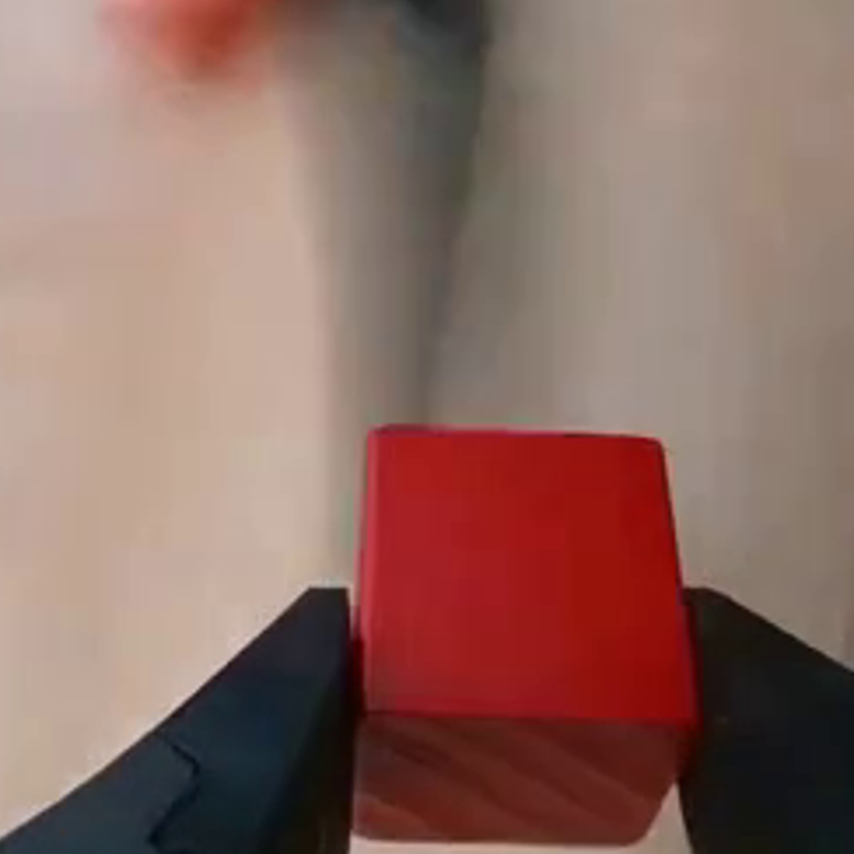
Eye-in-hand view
Set the gripper width for the red block: how wide is it? In centimetres, please.
Answer: 2.7
Along the viewing direction, how far away is the red block? In centimetres, please.
Answer: 9.5
